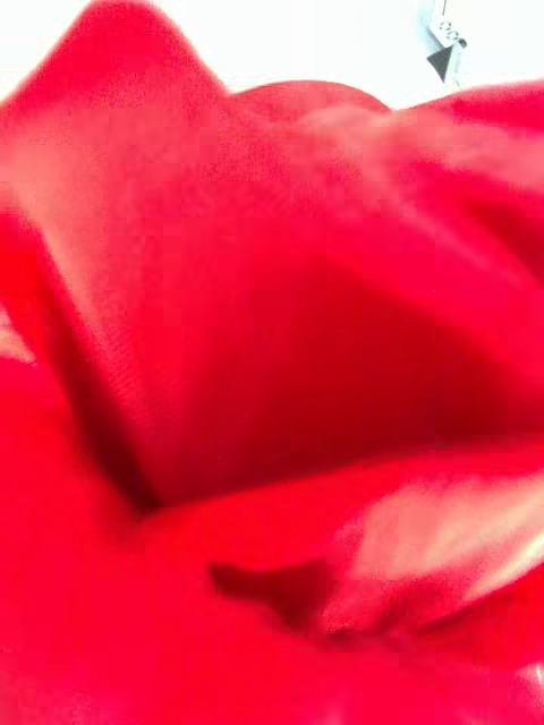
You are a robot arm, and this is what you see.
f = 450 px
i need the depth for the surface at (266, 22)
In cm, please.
25.7 centimetres.
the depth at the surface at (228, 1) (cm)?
24.0 centimetres.
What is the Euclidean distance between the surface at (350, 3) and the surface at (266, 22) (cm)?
8.5 centimetres.
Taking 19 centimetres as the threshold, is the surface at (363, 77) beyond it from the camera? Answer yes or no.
Yes.
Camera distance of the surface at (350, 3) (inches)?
11.8 inches.
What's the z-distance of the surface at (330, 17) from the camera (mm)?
289 millimetres.
